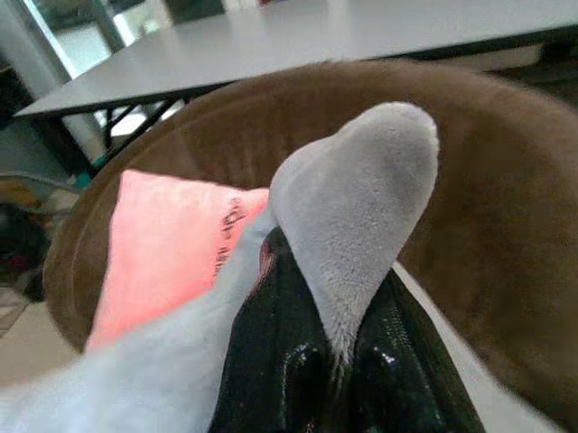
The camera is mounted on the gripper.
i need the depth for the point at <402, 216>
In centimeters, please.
6.4 centimeters
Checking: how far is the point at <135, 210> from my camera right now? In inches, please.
21.0 inches
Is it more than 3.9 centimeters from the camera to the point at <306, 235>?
Yes
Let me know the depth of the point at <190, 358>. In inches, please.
3.6 inches
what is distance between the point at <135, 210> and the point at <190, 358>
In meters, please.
0.488 meters
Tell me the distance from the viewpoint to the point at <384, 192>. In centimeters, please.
6.3 centimeters
